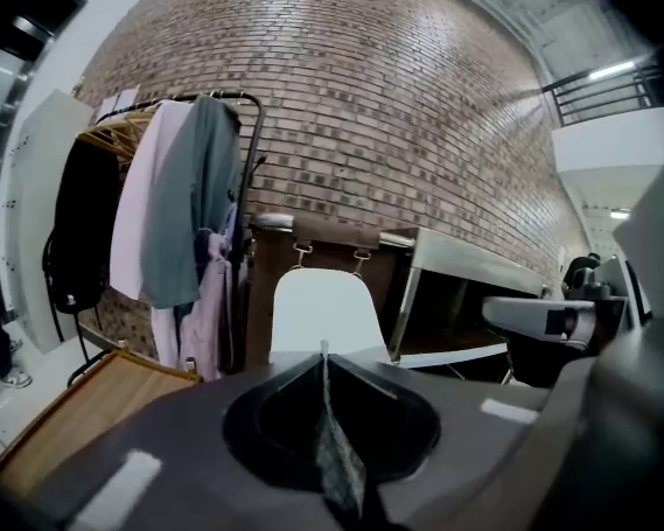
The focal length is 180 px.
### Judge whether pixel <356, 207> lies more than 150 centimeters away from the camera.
No.

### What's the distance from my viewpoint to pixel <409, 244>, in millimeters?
It's 324 millimeters away.

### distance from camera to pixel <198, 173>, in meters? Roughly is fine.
I'd estimate 0.37 meters.

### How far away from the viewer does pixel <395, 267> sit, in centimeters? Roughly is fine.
Somewhere near 35 centimeters.

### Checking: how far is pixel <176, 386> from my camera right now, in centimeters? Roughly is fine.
It's roughly 27 centimeters from the lens.

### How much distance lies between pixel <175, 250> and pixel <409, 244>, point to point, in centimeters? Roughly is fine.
My estimate is 47 centimeters.

